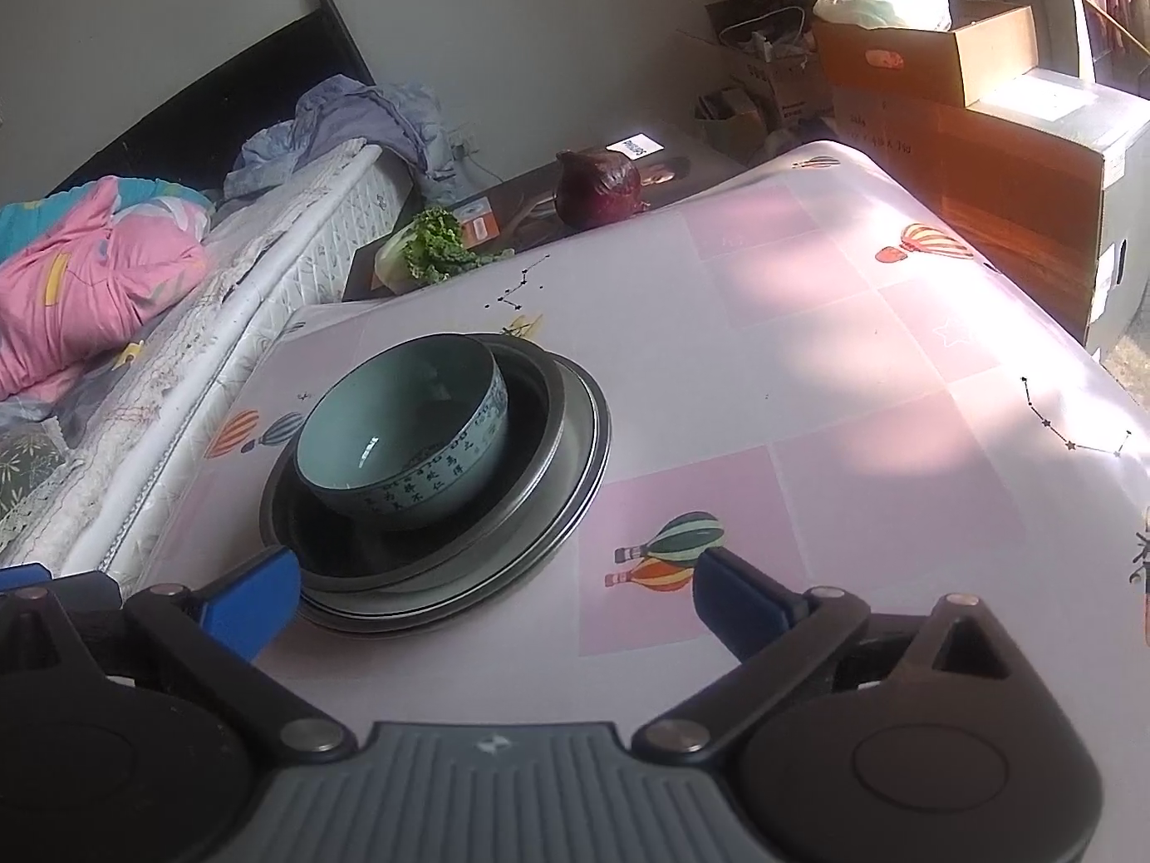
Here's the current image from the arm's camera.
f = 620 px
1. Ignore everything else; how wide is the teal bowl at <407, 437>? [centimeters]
Around 11.1 centimetres across.
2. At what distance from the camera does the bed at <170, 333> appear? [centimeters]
That's 71.9 centimetres.
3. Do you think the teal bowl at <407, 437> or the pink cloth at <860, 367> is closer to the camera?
It's the pink cloth.
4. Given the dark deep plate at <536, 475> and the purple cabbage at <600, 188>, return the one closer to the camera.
It's the dark deep plate.
